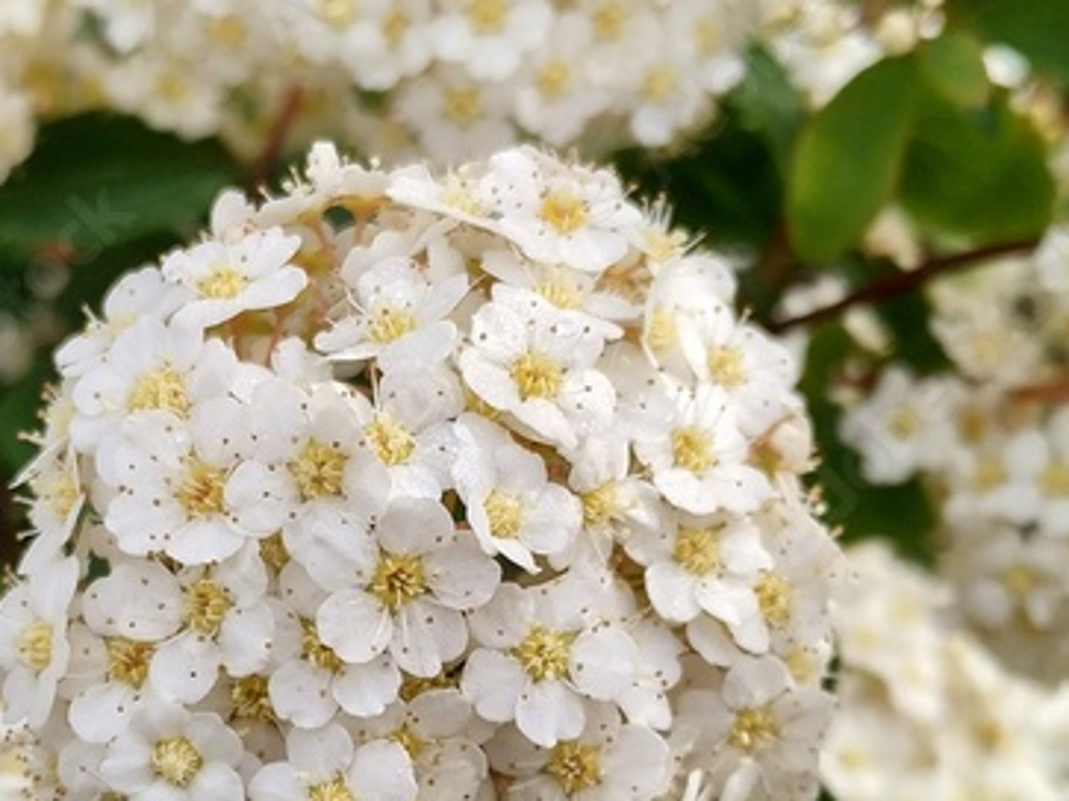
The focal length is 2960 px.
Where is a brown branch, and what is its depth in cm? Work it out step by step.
Position in the image: (902, 284)
Opposite edges: (767, 328), (1038, 240)
Size in pixels = sqrt((1038 - 767)^2 + (328 - 240)^2) = 285 px
Physical size ≈ 1.9 cm
Distance from the camera = focal length * physical size / size in pixels = 2960 * 1.9 / 285 = 19.7 cm
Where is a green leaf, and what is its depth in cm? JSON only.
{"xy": [98, 189], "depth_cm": 19.2}
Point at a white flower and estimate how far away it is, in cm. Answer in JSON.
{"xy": [399, 584], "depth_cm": 14.1}
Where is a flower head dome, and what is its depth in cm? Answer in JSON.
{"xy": [422, 572], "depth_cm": 14.1}
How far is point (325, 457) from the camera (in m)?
0.141
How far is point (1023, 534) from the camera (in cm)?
19.0
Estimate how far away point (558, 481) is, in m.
0.145
